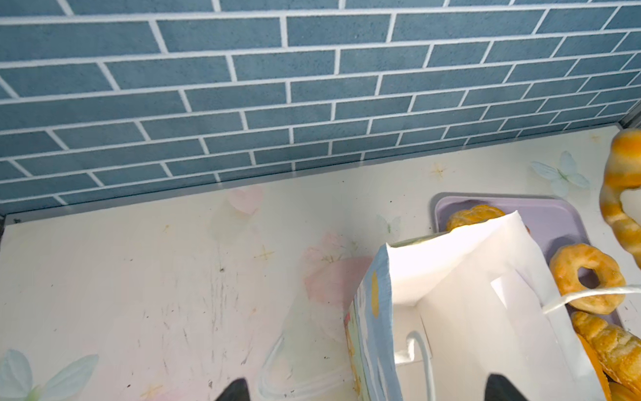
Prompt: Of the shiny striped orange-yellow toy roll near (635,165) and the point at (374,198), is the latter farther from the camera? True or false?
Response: True

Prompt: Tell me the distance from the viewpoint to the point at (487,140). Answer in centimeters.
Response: 62.1 centimeters

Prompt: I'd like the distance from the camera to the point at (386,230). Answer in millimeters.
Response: 525 millimeters

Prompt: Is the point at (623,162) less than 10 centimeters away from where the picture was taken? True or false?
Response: False

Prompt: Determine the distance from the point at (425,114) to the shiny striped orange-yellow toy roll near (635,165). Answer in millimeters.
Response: 294 millimeters

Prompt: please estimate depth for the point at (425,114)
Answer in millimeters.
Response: 515 millimeters

